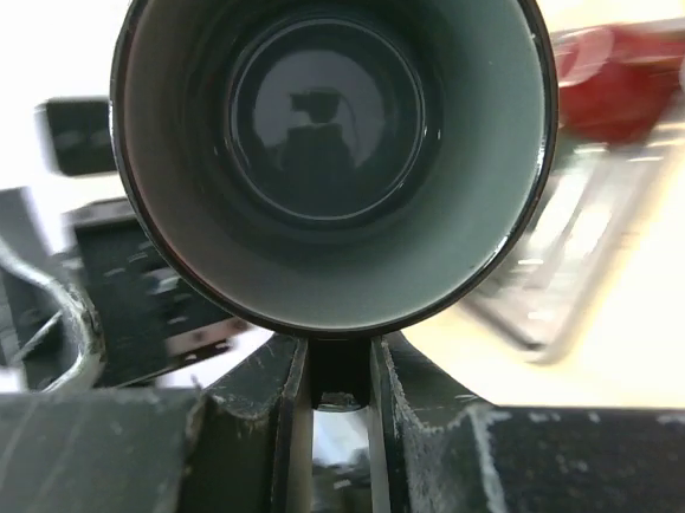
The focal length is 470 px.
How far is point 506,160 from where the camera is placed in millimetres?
103

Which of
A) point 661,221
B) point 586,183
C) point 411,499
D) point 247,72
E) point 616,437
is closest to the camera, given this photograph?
point 616,437

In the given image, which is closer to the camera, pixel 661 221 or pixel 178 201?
pixel 178 201

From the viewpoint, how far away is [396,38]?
119 millimetres

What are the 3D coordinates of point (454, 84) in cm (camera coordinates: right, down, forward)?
(2.8, -4.3, 11.6)

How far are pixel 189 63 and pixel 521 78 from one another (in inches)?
2.87

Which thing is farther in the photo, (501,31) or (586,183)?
(586,183)

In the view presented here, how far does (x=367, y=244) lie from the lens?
0.399 feet

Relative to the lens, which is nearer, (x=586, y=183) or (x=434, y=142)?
(x=434, y=142)

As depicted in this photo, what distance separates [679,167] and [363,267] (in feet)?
1.31

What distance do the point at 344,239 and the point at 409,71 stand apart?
0.05 metres

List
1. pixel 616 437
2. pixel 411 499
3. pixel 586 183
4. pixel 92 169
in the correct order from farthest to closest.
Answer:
1. pixel 586 183
2. pixel 92 169
3. pixel 411 499
4. pixel 616 437

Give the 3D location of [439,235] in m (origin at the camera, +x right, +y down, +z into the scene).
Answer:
(0.023, -0.005, 0.112)

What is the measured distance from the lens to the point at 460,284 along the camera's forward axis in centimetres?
9.8

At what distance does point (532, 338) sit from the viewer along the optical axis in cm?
46.8

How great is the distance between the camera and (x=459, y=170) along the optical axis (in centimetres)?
11.6

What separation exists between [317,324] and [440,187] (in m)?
0.05

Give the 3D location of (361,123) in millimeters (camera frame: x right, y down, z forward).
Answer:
(5, -36, 125)

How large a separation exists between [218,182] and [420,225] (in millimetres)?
53

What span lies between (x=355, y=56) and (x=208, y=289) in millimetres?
71

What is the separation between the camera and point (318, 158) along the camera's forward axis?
12.5 centimetres

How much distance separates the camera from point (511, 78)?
100mm

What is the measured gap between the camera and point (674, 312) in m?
0.36
